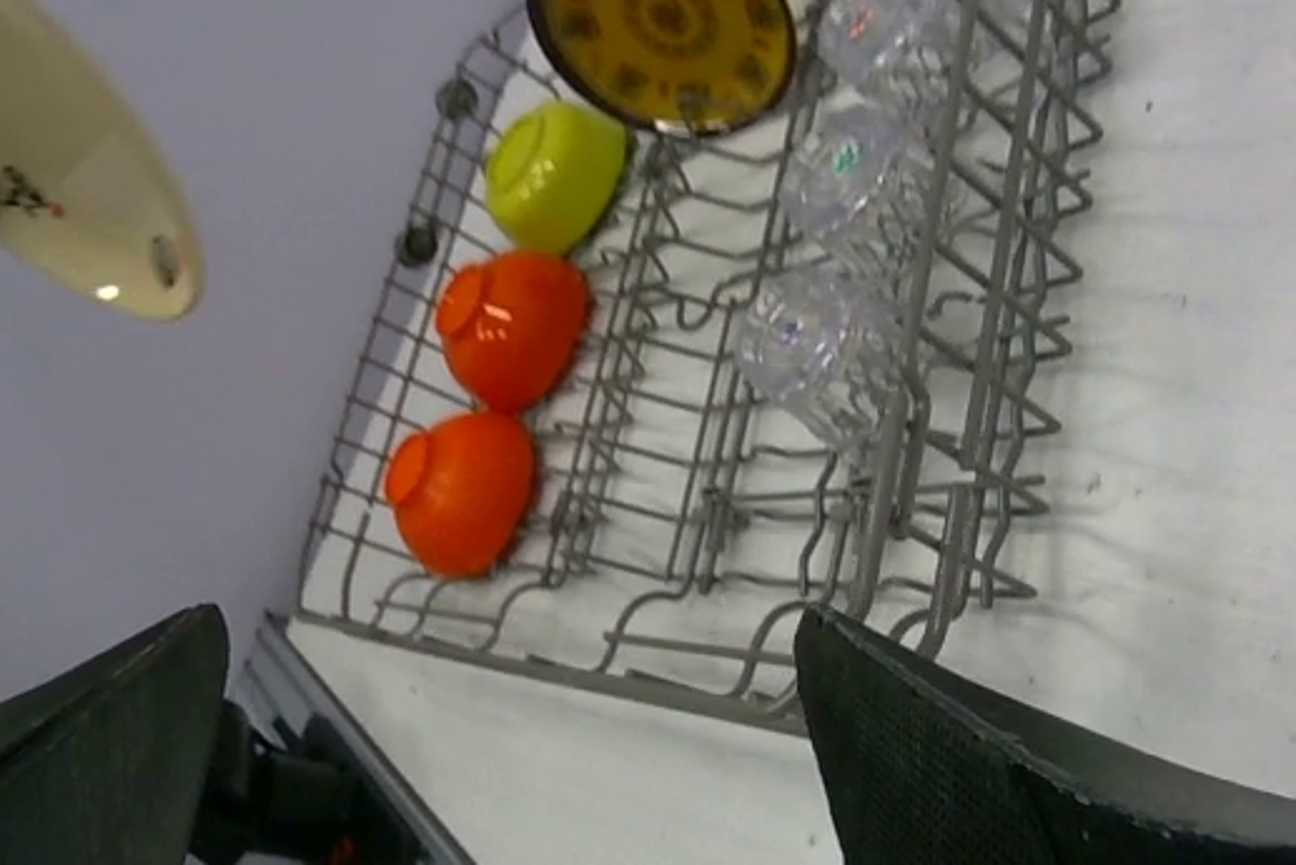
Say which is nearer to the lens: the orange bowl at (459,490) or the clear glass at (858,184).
clear glass
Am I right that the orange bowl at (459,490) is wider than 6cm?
Yes.
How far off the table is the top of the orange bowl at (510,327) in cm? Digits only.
7.0
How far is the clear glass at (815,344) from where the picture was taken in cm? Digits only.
33.4
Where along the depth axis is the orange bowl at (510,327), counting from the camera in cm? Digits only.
59.3
